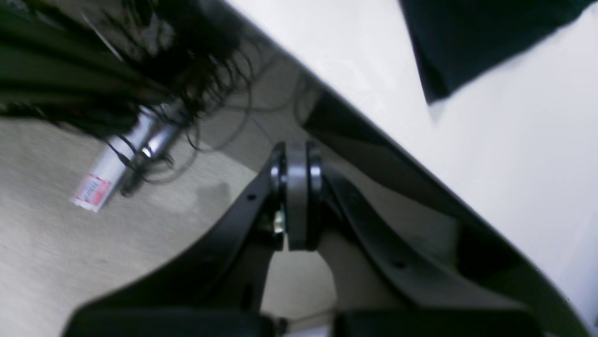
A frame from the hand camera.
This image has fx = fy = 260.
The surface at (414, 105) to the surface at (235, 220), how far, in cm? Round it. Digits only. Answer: 17
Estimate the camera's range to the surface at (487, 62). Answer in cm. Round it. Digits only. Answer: 20
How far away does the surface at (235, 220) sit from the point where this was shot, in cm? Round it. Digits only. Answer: 7
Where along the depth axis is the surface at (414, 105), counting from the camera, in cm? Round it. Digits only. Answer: 19
